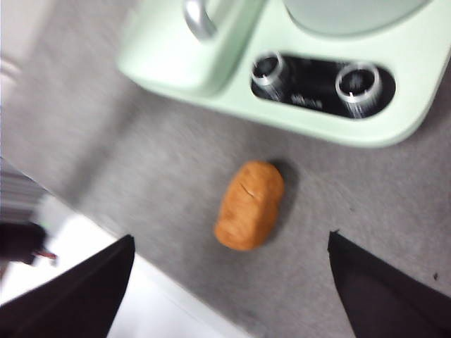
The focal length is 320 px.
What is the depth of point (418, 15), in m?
0.259
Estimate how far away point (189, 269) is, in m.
0.373
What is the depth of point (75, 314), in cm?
8.4
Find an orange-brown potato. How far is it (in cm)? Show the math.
Pixel: (249, 207)
Edge pixels: (237, 249), (263, 162)
Span in the image = √((263 − 237)² + (249 − 162)²) = 91 px
Real span ≈ 9.0 cm
Depth = focal length × real span / span in the image = 320 × 9.0 / 91 = 31.6 cm
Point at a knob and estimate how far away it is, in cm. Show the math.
Pixel: (357, 81)
Edge pixels: (346, 66), (374, 106)
Span in the image = √((374 − 346)² + (106 − 66)²) = 49 px
Real span ≈ 3.9 cm
Depth = focal length × real span / span in the image = 320 × 3.9 / 49 = 25.5 cm
